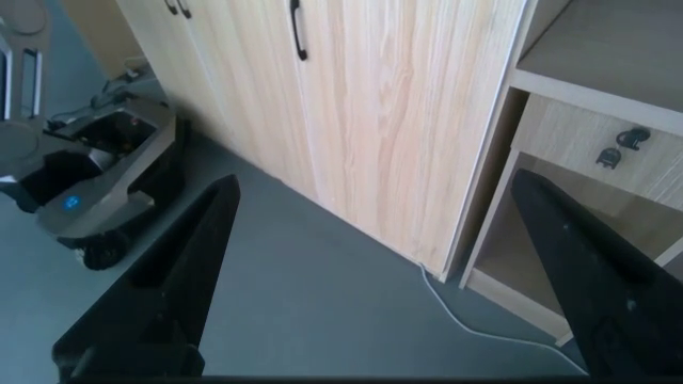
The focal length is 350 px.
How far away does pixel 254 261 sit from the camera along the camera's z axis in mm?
1030

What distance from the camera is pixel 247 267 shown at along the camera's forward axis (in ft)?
3.355

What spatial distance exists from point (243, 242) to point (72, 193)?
47.8 cm

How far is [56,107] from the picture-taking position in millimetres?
1429

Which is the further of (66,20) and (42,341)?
(66,20)

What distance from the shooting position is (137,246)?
3.511ft

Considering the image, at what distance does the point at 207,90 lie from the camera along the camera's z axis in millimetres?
1004

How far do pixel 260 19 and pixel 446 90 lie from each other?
396 millimetres

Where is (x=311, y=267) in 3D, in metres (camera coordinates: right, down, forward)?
(-0.088, 0.197, 1.008)

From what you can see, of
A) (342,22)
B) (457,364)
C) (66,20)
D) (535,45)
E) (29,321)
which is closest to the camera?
(535,45)

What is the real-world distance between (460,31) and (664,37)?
289mm

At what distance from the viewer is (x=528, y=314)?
86.9 cm

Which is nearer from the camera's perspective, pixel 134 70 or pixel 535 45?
pixel 535 45

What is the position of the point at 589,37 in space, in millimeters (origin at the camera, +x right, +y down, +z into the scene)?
(358, -233, 499)

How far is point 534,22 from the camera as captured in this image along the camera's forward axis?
1.464 feet

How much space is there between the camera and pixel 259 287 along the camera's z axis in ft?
3.228

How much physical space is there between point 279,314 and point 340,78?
0.628 metres

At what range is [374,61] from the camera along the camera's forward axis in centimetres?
58.7

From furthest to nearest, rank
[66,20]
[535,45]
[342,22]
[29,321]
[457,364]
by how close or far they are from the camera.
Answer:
[66,20] → [29,321] → [457,364] → [342,22] → [535,45]

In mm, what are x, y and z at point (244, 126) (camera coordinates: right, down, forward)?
(-281, -211, 1011)

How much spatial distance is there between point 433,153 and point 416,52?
0.622 ft

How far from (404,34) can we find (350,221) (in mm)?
578

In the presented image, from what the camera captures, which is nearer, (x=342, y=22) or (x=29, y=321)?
(x=342, y=22)
